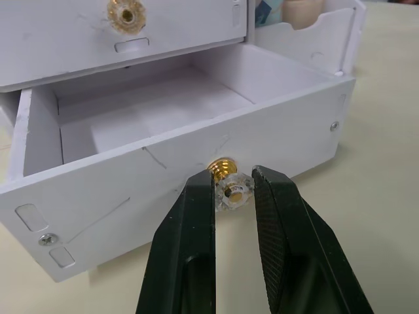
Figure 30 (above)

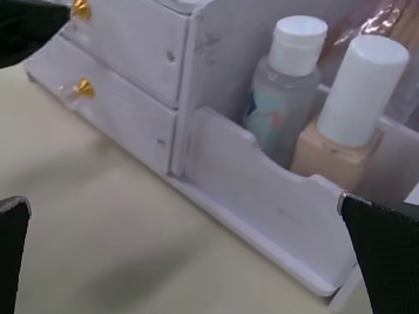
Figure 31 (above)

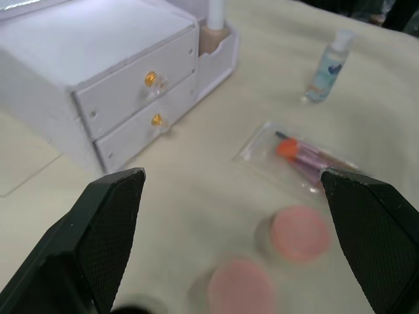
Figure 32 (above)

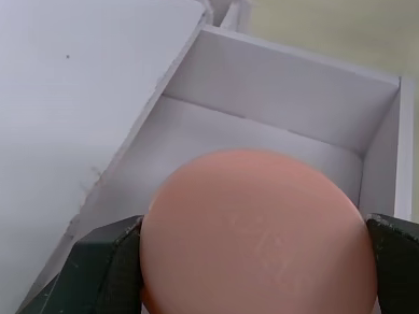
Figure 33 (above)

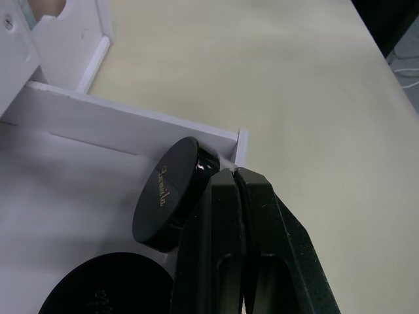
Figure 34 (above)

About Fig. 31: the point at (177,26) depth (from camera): 22 cm.
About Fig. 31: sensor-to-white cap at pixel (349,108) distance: 21 cm.
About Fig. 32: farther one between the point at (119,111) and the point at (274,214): The point at (274,214).
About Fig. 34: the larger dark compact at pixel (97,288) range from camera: 10 cm.
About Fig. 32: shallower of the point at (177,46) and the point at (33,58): The point at (33,58).
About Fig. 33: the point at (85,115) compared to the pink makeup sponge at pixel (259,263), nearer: The pink makeup sponge at pixel (259,263).
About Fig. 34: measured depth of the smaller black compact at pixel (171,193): 10 cm.
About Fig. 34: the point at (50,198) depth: 16 cm.
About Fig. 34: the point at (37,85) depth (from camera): 14 cm.
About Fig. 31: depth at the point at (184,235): 27 cm.
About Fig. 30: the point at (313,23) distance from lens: 23 cm.
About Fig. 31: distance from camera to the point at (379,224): 9 cm.
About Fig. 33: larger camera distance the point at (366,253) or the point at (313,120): The point at (313,120).
